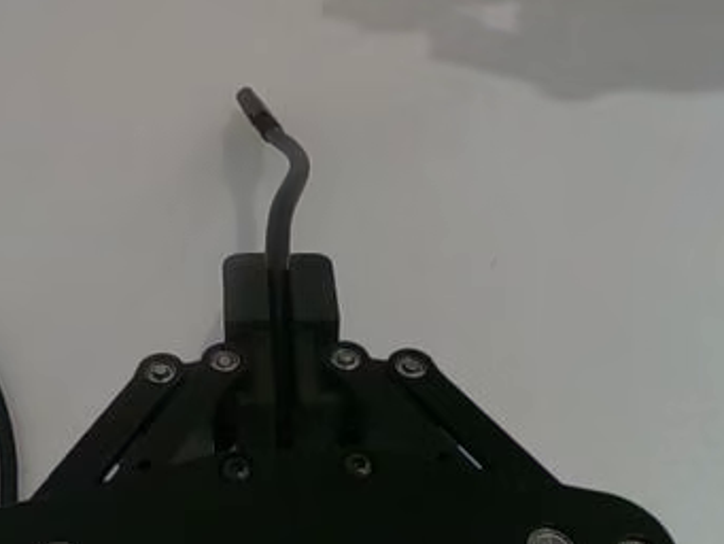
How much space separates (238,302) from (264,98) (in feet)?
0.50

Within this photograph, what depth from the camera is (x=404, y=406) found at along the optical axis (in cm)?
14.1

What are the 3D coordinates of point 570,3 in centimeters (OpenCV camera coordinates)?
(7.5, -9.8, 30.9)

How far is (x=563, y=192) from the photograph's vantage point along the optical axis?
260mm

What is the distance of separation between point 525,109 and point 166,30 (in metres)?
0.14

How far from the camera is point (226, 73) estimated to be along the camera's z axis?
0.994 ft

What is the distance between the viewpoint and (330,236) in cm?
25.8

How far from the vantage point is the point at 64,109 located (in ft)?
0.98

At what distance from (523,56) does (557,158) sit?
48 mm

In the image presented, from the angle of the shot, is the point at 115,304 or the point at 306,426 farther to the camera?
the point at 115,304

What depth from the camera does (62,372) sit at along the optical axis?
9.49 inches

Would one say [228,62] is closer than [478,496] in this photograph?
No

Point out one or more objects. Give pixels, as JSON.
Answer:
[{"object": "cord", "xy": [287, 188]}]

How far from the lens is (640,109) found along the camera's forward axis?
276 millimetres

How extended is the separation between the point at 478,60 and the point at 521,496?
0.21 metres

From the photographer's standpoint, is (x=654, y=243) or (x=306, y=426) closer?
(x=306, y=426)

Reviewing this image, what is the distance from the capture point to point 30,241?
0.878 feet

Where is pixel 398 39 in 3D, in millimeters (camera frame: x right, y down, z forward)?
(13, -85, 306)
